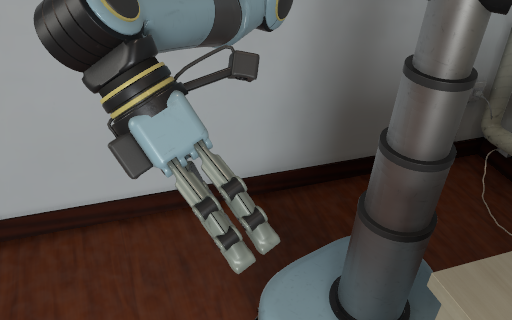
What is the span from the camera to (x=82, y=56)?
1.268 feet

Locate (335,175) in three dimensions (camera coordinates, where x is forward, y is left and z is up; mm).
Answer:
(2005, -327, -64)

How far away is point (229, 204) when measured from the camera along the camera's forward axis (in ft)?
1.31

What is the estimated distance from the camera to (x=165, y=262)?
1604 mm

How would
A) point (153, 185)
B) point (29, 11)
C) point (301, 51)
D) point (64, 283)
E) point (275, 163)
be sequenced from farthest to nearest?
point (275, 163)
point (153, 185)
point (301, 51)
point (64, 283)
point (29, 11)

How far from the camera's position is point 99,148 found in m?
1.57

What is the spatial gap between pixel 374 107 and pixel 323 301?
0.93 metres

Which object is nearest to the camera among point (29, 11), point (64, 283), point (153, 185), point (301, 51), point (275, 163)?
point (29, 11)

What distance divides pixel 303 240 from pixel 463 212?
0.67 meters

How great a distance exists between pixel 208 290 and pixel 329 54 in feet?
2.89

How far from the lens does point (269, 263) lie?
1.63 m

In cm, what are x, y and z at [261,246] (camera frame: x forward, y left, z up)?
(39.9, -0.4, -7.1)

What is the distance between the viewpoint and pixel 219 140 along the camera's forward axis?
1.72 meters

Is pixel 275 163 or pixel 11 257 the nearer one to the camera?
pixel 11 257

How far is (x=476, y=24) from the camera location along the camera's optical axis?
74.3cm

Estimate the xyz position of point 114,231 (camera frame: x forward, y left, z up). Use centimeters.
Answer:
(170.5, 49.5, -25.0)

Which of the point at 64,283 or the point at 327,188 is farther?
the point at 327,188

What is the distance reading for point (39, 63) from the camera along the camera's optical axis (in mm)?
1354

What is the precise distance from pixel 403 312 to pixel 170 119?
959mm

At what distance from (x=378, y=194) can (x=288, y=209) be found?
918 millimetres

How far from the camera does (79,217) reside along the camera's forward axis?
5.519ft

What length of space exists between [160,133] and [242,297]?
1.21 m
